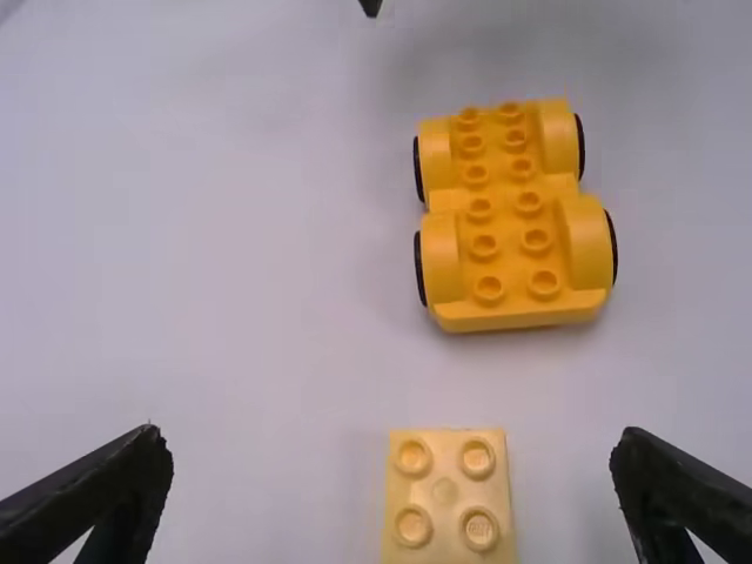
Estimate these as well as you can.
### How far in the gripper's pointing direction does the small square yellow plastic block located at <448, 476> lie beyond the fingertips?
0.5 inches

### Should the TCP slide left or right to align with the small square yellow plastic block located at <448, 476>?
Right

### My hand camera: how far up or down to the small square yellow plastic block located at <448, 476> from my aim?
Down 0.8 inches

